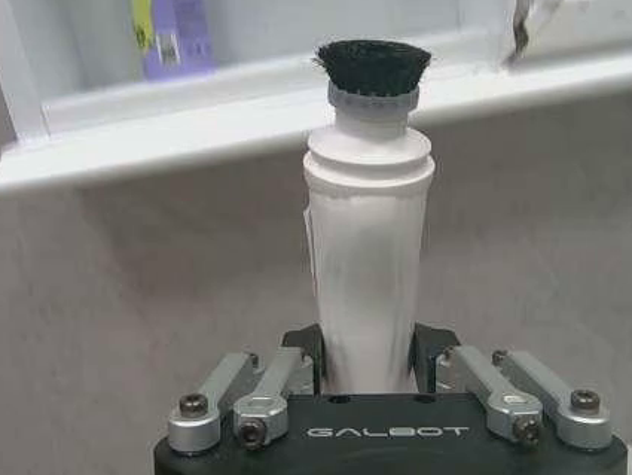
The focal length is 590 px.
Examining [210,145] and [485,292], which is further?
[485,292]

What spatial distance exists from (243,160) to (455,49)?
181mm

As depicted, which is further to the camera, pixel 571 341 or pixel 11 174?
pixel 571 341

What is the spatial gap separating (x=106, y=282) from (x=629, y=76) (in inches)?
15.41

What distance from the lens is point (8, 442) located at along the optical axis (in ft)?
1.683

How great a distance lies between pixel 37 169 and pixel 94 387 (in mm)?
251

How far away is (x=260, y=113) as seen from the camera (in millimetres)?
322

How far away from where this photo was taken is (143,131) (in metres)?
0.322

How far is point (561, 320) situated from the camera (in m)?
0.509

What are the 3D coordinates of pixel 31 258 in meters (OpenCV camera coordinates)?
(-0.216, 0.016, 0.457)

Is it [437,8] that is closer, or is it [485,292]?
[437,8]

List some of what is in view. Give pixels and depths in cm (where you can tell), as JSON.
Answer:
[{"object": "white bottle", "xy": [366, 276]}, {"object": "cabinet", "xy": [234, 118], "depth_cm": 32.2}]

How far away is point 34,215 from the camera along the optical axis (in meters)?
0.446

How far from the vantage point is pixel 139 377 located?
498mm

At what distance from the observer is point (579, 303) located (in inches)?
19.86

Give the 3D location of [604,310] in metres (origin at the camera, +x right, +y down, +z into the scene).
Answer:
(0.254, 0.064, 0.509)

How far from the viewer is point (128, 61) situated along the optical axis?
408mm

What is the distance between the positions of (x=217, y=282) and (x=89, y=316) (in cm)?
10.5
